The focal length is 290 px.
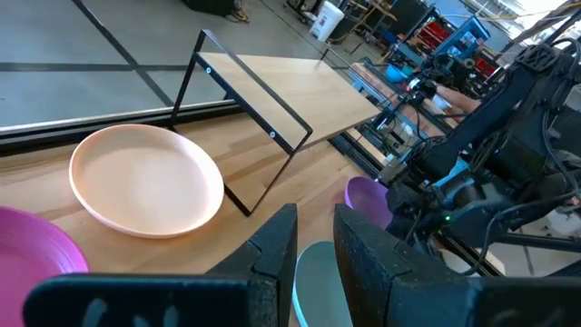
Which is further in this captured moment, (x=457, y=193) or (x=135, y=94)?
(x=135, y=94)

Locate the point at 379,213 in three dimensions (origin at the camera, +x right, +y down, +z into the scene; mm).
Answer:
(192, 104, 650)

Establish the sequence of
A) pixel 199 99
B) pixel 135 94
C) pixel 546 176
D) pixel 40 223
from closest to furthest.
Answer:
pixel 40 223 < pixel 546 176 < pixel 135 94 < pixel 199 99

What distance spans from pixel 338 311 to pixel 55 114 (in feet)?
5.55

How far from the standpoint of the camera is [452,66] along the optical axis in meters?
1.67

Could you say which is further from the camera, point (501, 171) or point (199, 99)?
point (199, 99)

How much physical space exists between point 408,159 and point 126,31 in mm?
2584

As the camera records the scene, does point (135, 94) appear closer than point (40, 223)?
No

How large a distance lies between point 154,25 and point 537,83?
3032 millimetres

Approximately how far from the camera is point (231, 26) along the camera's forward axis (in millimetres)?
3704

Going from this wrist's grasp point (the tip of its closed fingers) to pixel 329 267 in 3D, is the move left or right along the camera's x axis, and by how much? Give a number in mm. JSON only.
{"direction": "right", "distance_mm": 47}

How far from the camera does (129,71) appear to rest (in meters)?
2.02

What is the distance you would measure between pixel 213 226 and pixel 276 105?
18.9cm

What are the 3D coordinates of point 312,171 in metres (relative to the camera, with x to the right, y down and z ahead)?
(0.044, 0.011, 0.637)

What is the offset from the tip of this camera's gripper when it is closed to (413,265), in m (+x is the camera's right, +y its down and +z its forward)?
(0.016, 0.002, -0.047)

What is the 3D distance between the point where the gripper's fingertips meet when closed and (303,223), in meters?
0.40

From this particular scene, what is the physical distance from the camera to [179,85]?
2.23m

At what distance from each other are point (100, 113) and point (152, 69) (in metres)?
0.72

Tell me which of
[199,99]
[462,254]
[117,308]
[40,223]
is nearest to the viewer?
[117,308]

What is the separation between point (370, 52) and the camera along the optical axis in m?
4.59

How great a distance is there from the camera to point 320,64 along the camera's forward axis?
700 millimetres

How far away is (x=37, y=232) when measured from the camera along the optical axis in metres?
0.27

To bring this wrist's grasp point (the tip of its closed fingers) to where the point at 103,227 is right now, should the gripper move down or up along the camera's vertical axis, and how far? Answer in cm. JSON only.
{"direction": "down", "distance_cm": 4.9}

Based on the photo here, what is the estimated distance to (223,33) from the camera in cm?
340.4

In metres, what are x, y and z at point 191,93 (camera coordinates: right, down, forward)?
(-0.777, -0.560, 2.248)

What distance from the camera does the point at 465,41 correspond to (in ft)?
9.15

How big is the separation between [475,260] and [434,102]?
133.2 centimetres
